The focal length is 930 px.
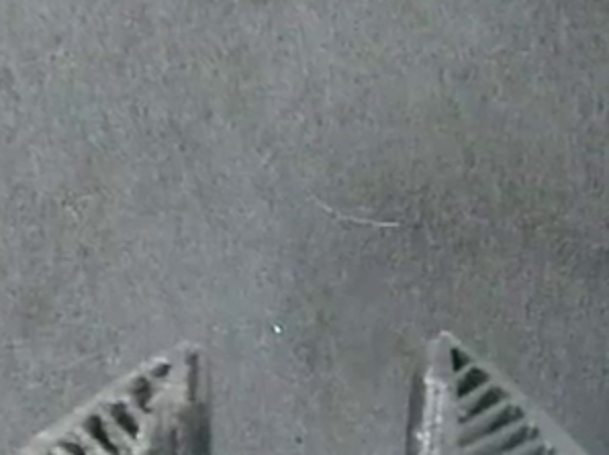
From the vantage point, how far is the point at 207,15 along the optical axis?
0.558ft

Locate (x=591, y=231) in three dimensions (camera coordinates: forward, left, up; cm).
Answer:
(16.8, -5.1, -0.1)

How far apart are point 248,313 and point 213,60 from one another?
4.7 cm

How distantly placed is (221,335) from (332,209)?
0.099ft

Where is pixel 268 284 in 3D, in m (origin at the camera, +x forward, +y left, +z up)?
(0.166, 0.006, -0.010)

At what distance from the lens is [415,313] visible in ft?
0.546

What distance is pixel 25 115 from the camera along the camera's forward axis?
168mm

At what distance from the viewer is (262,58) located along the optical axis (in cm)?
17.0

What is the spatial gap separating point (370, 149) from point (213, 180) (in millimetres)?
29

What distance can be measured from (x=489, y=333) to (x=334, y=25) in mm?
62

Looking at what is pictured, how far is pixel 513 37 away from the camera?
0.171 metres

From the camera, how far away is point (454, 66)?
170 mm

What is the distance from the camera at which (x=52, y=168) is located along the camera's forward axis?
0.549 feet

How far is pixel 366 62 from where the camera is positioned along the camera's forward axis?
17.0 centimetres

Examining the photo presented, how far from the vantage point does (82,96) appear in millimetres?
168

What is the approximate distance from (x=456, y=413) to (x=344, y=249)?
0.185 ft

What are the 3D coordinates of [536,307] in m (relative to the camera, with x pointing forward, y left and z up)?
(0.167, -0.041, -0.014)
